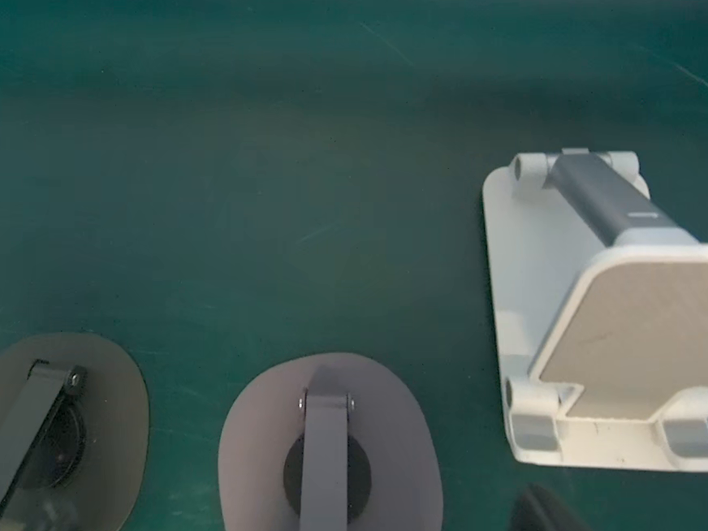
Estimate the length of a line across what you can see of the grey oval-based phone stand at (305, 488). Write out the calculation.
Actual span ~ 8.2 cm
Edges: (221, 502), (437, 467)
Apparent span = sqrt((437 - 221)**2 + (502 - 467)**2) = 219 px
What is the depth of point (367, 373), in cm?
21.8
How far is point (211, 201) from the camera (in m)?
0.255
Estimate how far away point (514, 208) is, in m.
0.230
